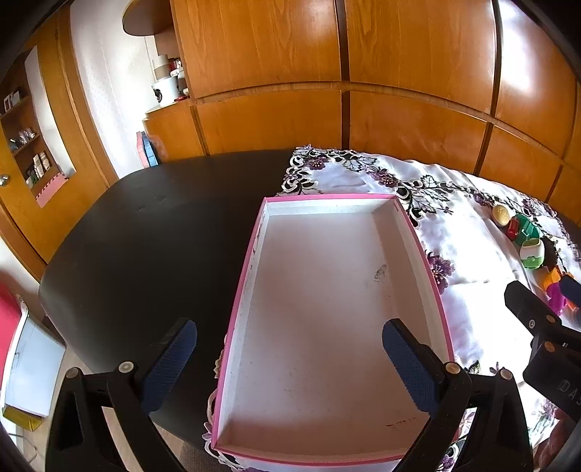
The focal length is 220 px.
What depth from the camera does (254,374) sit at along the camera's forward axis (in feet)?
0.58

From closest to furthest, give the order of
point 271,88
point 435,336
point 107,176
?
point 435,336
point 271,88
point 107,176

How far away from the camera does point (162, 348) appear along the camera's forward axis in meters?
0.07

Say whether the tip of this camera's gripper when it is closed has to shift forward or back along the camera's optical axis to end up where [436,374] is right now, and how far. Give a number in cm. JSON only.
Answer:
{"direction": "back", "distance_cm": 7.3}

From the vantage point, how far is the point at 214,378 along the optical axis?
0.588 feet

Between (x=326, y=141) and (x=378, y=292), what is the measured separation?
1.371 feet

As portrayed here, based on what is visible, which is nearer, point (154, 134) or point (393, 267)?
point (393, 267)

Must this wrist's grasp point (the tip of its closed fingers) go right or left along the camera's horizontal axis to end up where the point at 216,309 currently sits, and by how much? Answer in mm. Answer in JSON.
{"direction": "left", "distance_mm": 78}

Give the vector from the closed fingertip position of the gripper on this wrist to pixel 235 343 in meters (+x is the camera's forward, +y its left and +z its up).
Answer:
(0.051, 0.047, -0.044)

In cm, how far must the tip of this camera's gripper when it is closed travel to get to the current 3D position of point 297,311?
8.8

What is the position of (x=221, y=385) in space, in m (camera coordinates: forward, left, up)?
(0.146, 0.052, -0.103)

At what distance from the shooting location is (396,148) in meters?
0.45

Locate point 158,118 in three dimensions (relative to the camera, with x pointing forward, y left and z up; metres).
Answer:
(0.531, 0.423, 0.439)

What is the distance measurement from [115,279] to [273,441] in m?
0.33

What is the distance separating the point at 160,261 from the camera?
29.3 centimetres

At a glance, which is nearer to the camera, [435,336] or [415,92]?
[435,336]

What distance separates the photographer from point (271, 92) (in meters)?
0.42

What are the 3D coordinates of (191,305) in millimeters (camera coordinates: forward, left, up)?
(237, 113, -60)

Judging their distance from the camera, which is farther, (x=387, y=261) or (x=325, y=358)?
(x=387, y=261)

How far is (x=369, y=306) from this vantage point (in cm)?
20.8

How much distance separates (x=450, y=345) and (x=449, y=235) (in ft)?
0.61

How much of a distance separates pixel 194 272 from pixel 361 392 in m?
0.24

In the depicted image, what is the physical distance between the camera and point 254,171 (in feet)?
1.43

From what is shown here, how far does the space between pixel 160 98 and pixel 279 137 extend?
1.477 ft

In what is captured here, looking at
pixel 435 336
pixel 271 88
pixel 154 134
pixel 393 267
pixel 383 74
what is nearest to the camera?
pixel 435 336

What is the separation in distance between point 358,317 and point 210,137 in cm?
57.9

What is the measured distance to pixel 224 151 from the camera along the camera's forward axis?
0.56 meters
